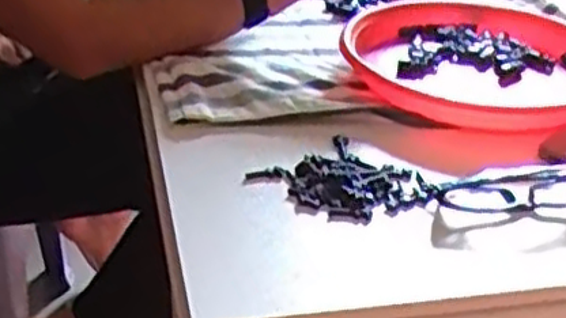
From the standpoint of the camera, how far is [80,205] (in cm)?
95.3

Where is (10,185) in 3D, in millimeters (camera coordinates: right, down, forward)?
(-276, 27, 883)

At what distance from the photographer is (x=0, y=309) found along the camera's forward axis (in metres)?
1.020

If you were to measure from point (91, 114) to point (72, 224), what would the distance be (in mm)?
390

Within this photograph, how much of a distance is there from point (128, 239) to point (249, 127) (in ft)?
1.158

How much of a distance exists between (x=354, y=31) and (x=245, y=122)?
20.1 cm

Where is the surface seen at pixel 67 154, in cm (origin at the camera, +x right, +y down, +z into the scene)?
(-22.1, -0.5, 89.2)

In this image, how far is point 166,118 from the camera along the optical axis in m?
0.696

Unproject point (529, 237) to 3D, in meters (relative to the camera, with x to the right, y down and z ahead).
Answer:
(0.171, 0.054, 0.589)

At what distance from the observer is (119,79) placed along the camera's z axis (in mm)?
832

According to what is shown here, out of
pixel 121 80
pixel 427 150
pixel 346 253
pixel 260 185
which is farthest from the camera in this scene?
pixel 121 80

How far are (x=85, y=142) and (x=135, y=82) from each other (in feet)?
0.382

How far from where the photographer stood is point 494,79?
0.796 meters

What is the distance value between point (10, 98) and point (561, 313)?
55.3cm

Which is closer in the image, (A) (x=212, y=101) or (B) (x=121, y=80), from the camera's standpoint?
(A) (x=212, y=101)

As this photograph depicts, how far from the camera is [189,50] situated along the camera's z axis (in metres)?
0.807

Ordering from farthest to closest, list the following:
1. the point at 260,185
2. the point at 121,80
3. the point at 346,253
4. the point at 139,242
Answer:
the point at 139,242, the point at 121,80, the point at 260,185, the point at 346,253

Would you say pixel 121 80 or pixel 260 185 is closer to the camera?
pixel 260 185

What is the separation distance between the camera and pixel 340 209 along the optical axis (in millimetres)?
595

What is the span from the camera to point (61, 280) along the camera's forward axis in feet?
4.234

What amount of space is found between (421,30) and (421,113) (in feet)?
0.568

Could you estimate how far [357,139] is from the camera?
687mm

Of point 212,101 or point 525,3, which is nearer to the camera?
point 212,101
